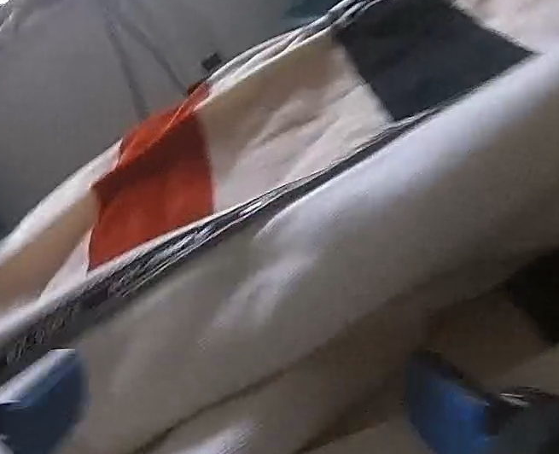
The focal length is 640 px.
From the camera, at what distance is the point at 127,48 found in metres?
1.577

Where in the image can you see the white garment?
(410, 212)

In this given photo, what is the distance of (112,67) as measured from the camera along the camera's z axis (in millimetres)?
1583

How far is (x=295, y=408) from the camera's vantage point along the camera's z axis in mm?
188

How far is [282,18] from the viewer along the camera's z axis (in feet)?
5.183

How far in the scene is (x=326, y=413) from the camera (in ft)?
0.621
